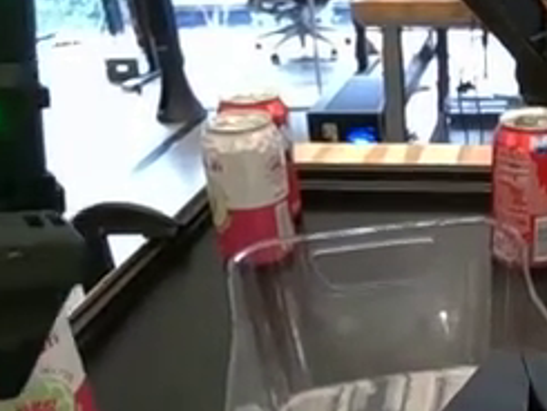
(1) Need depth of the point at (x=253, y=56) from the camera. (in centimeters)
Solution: 415.0 centimeters
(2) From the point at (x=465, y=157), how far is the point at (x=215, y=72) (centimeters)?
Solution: 329.0 centimeters
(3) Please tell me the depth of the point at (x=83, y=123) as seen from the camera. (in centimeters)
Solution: 408.3 centimeters
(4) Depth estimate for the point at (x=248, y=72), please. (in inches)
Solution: 155.3 inches
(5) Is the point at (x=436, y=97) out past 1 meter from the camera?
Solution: Yes
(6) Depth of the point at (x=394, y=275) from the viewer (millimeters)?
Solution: 458 millimeters
